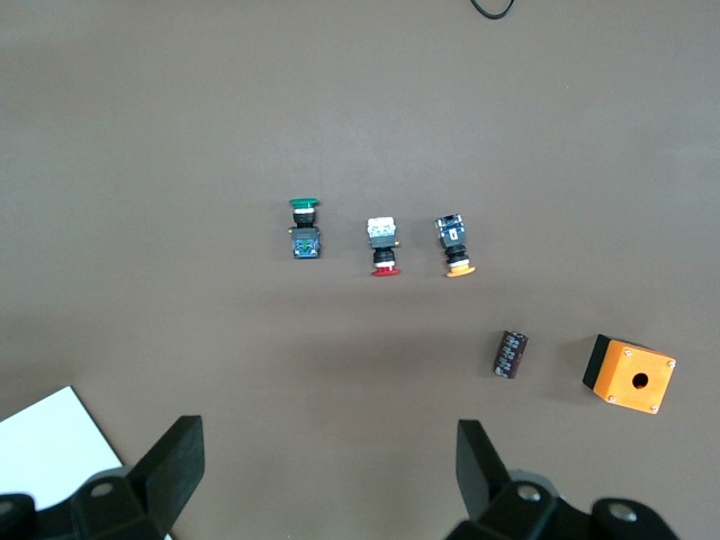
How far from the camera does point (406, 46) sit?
22.36 inches

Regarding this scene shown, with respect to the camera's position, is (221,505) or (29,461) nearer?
(29,461)

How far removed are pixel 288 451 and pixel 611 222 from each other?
0.56 m

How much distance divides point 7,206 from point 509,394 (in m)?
0.76

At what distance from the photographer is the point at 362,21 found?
1.852ft

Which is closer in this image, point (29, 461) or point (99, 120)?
point (29, 461)

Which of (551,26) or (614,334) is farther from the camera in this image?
(614,334)

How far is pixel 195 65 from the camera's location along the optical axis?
1.885 ft

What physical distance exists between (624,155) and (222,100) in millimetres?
547

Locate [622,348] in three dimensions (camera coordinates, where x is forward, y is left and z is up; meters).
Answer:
(0.561, -0.337, -0.099)

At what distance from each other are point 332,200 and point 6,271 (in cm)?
47.7

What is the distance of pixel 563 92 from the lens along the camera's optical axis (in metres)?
0.57

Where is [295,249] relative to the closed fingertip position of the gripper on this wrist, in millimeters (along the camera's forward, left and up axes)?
(411, 78, 89)

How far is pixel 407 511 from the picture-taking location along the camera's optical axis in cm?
65.6

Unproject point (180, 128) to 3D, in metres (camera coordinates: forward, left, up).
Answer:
(0.586, 0.247, 0.193)

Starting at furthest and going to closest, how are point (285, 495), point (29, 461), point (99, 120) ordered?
point (285, 495), point (99, 120), point (29, 461)

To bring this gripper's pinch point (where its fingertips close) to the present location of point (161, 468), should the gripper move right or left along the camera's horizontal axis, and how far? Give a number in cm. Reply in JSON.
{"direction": "left", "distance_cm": 4.4}

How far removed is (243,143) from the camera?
1.927 ft

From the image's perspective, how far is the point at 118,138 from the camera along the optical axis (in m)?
0.59

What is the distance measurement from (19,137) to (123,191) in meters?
0.16

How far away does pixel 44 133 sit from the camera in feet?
1.93

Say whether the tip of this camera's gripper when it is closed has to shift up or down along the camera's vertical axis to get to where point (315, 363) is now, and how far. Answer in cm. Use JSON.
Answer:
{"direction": "down", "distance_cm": 7.3}

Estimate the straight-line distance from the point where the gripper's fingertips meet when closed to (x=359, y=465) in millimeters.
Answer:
534

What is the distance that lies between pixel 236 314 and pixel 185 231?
136 mm

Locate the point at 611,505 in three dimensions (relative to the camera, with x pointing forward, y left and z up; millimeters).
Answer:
(99, -57, -54)

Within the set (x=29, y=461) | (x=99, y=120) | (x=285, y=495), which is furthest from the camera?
(x=285, y=495)

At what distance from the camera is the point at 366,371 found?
0.63m
